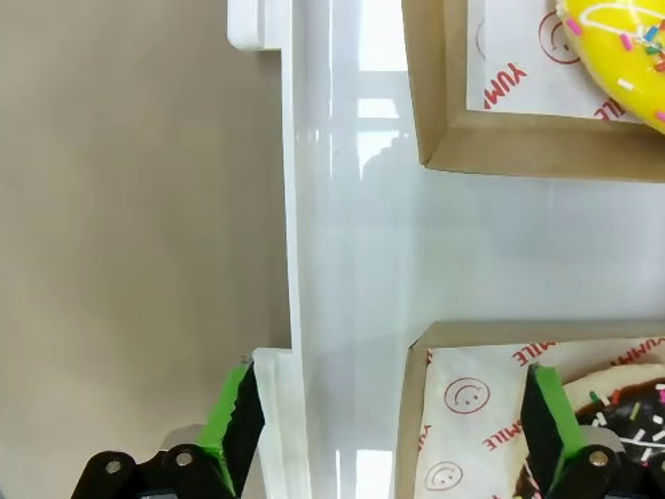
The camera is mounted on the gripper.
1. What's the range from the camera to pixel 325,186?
6.1 inches
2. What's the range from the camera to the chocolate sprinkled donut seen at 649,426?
5.1 inches
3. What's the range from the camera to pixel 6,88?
6.9 inches
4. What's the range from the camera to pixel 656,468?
3.1 inches
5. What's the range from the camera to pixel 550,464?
4.0 inches
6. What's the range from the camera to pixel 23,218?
7.6 inches
